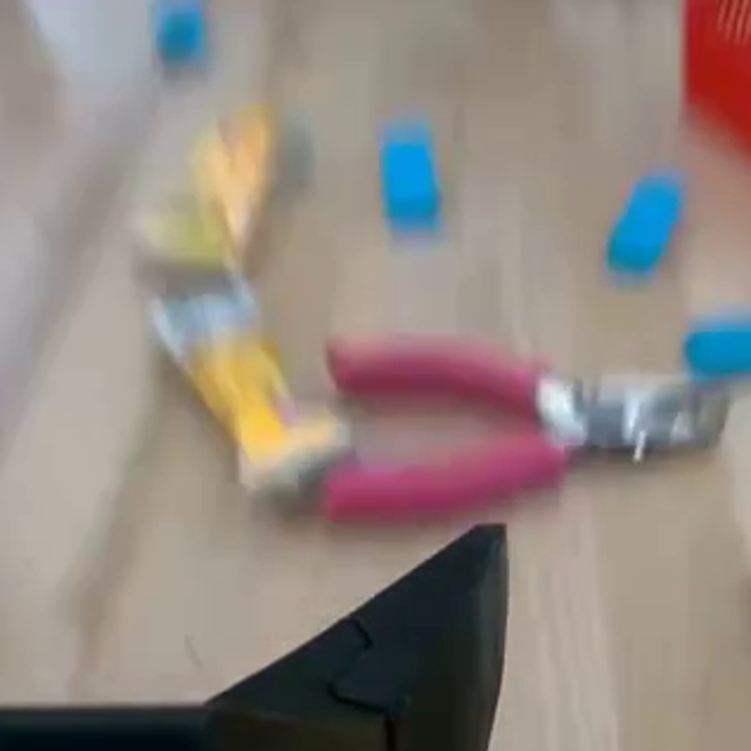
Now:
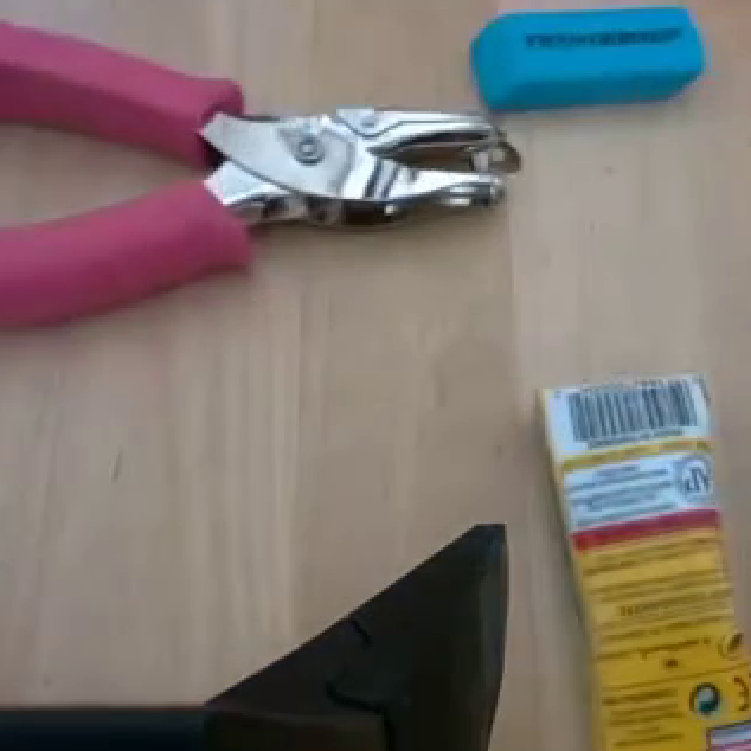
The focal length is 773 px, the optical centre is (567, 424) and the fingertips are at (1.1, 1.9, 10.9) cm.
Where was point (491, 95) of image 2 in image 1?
[700, 371]
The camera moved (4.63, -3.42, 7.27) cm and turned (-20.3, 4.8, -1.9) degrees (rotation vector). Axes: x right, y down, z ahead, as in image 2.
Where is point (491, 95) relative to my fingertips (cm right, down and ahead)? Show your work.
In image 1: (700, 371)
Lens distortion: small
Without the rotation = (700, 371) rotated by (20.3, -4.8, 1.9) degrees = (649, 82)
Disparity in x = 649 - 491 = 158 px
Pixels from centre = 649 - 567 = 82 px
Depth = (focal length × move right - pixels from centre × move ahead) / disparity = (773 × 4.63 - 82 × 7.27) / 158 = (3578.99 - 596.14) / 158 = 2982.85 / 158 = 18.9 cm
Right of the camera = (x - centre x) × depth / focal length = (491 - 567) × 18.9 / 773 = -1.9 cm
Down from the camera = (y - centre y) × depth / focal length = (95 - 424) × 18.9 / 773 = -8.0 cm
From the fingertips = (right, down, depth) - fingertips = (-1.9, -8.0, 18.9) - (1.1, 1.9, 10.9) = (-3.0, -9.9, 8.0) cm
Between the fingers? no
